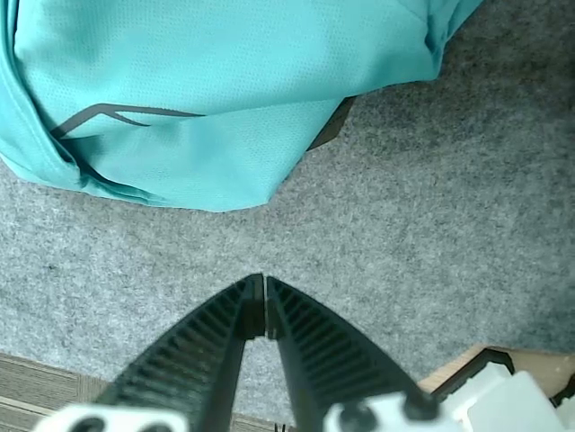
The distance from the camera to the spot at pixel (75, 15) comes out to 14.6 centimetres.
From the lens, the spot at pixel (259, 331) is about 12.5 centimetres away.
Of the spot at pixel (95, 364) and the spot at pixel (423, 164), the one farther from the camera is the spot at pixel (95, 364).
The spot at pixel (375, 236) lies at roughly 22.7 centimetres from the camera.
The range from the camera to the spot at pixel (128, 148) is 18.8 centimetres.
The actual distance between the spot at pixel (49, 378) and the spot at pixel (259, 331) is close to 110.5 centimetres.
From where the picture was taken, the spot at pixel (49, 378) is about 100.5 centimetres away.
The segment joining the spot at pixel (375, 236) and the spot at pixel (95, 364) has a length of 20.7 centimetres.
